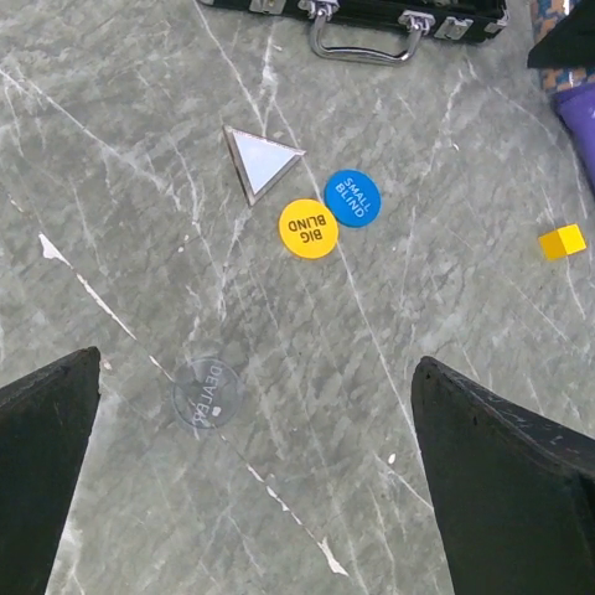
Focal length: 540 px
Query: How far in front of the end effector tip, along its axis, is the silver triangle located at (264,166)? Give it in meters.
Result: Roughly 0.274 m.
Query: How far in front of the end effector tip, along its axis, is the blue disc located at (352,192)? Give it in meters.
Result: Roughly 0.275 m.
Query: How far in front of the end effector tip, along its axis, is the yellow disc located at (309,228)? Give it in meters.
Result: Roughly 0.237 m.
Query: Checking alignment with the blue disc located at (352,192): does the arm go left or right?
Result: Right.
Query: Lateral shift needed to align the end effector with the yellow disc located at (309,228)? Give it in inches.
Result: Right 1.2 in.
